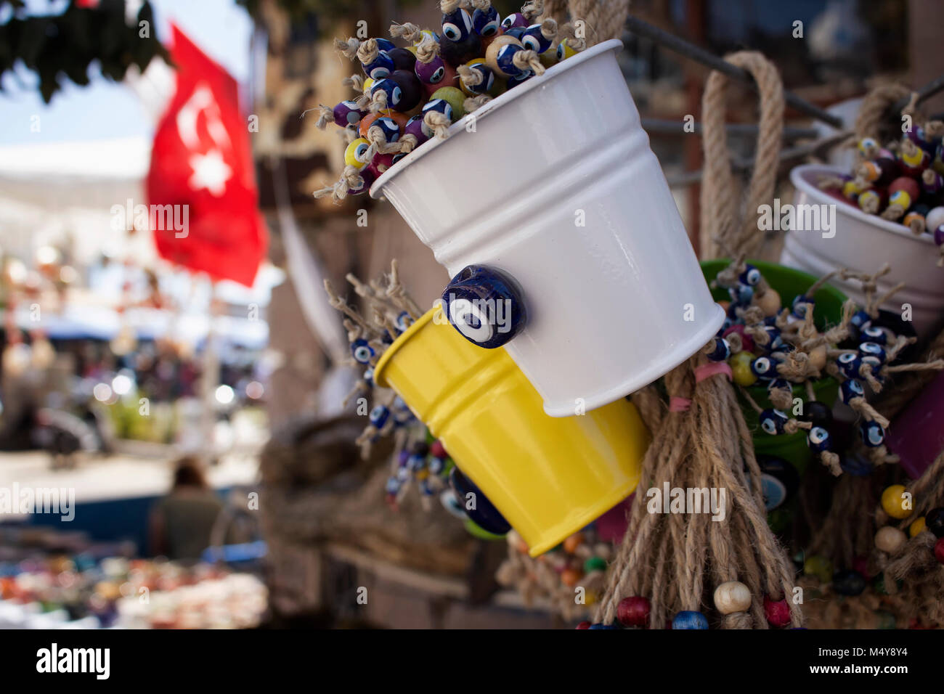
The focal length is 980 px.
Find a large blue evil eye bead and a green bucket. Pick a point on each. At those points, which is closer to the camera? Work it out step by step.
Large blue evil eye bead: at (484, 306), depth ≈ 33.2 cm
Green bucket: at (820, 387), depth ≈ 39.4 cm
Depths: 33.2 < 39.4
Closer: large blue evil eye bead
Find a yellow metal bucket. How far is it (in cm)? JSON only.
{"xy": [515, 433], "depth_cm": 38.6}
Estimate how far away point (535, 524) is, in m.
0.393
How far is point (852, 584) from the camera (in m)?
0.418
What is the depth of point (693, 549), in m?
0.360
